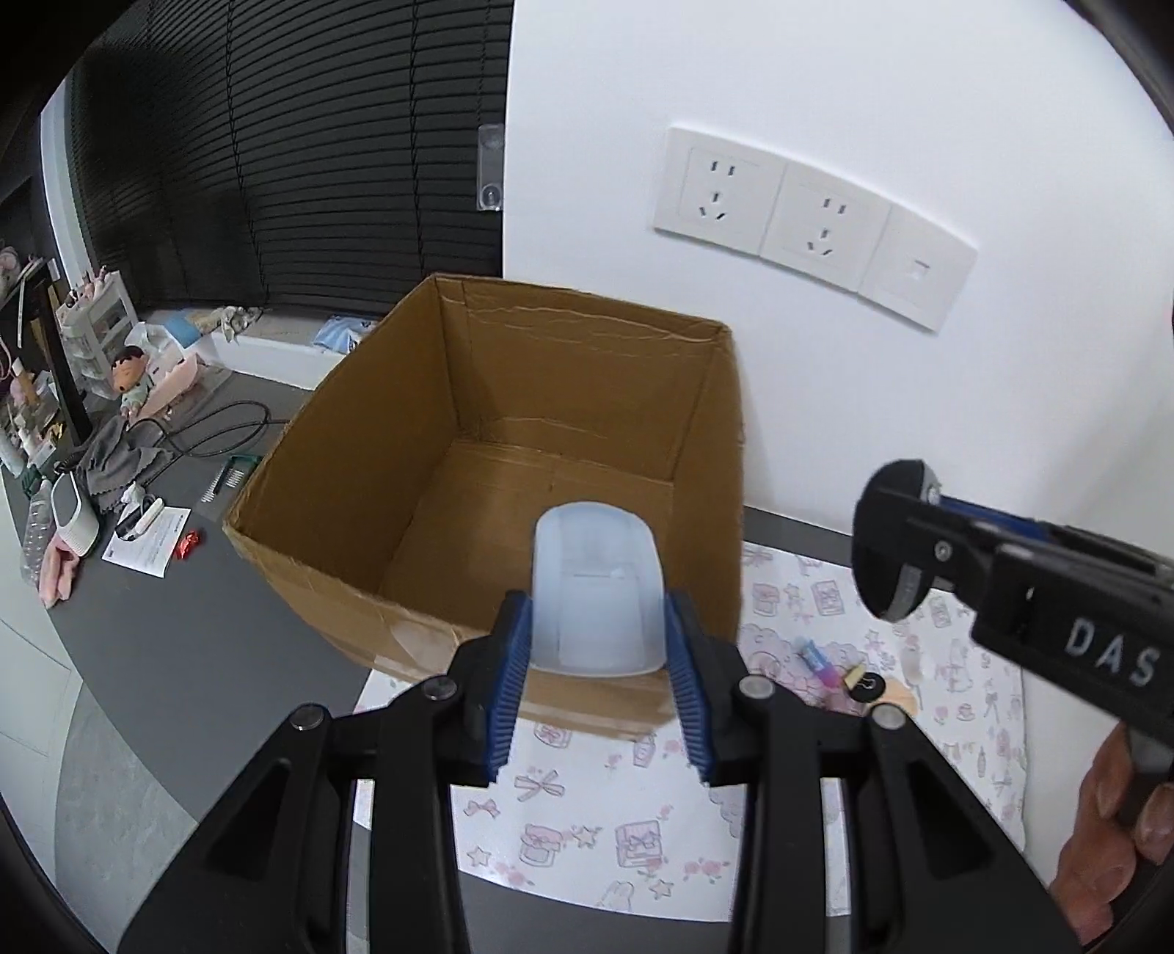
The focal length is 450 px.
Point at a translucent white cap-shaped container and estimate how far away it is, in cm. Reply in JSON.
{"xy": [596, 588], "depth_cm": 12.1}
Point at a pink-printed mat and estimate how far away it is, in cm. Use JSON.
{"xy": [632, 823], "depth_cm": 29.7}
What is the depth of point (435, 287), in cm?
37.2
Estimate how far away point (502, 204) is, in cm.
32.2
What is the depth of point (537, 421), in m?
0.492
